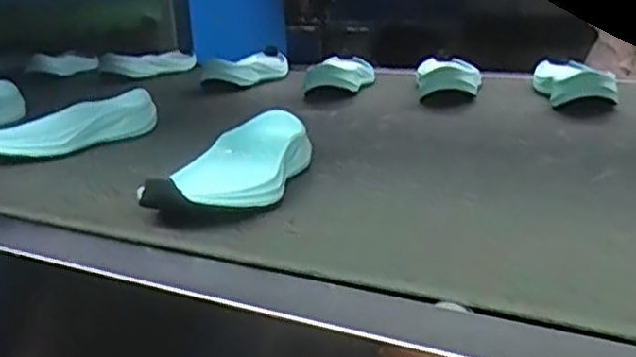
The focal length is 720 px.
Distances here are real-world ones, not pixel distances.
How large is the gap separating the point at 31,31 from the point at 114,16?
0.535 feet

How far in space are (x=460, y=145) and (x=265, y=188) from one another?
0.238 metres

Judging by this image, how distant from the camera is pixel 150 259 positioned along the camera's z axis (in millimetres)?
477

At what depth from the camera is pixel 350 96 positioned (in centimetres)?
94.4

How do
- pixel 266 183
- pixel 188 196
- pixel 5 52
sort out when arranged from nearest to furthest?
1. pixel 188 196
2. pixel 266 183
3. pixel 5 52

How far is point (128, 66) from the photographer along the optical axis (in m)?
1.104

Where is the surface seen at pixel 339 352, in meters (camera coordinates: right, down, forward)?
(0.019, 0.150, 0.621)

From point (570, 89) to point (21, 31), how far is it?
0.788 meters

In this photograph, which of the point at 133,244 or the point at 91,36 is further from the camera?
the point at 91,36

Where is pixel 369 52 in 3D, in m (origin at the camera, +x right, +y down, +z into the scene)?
(0.145, -0.358, 2.050)

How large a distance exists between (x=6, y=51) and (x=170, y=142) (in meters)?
0.477

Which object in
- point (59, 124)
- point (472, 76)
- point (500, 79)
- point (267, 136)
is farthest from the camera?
point (500, 79)

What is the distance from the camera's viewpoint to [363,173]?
2.007ft

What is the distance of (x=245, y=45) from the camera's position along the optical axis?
1555mm

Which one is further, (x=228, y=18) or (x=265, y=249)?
(x=228, y=18)

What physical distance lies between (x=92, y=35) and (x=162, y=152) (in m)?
0.551

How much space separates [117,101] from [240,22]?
0.792 meters

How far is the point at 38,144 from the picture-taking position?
0.689 m

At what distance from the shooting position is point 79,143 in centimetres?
71.8

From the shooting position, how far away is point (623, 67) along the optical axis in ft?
4.482

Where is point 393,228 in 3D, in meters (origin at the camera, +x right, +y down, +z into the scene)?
(0.051, 0.033, 0.481)

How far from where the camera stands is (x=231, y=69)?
1.041 metres

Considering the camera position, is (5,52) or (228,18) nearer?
(5,52)
